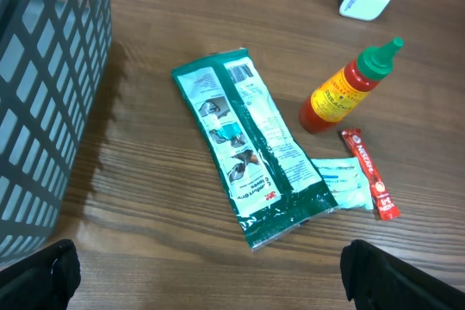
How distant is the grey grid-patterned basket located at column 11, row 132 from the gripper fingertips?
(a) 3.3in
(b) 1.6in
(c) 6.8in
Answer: c
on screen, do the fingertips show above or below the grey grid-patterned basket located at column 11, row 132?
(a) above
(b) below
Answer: b
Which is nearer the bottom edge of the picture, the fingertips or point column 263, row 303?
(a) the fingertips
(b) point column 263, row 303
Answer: b
